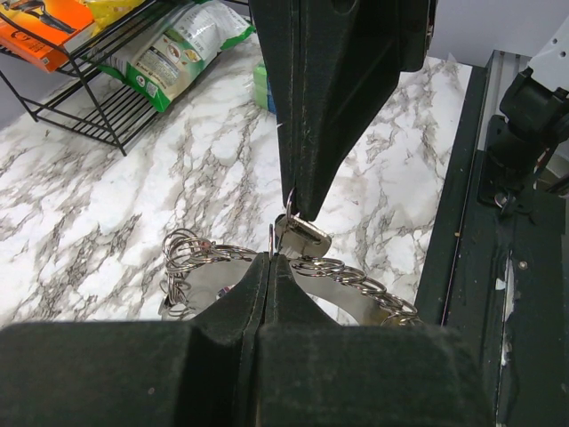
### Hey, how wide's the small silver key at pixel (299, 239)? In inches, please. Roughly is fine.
about 1 inch

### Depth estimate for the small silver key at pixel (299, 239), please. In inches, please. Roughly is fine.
about 6 inches

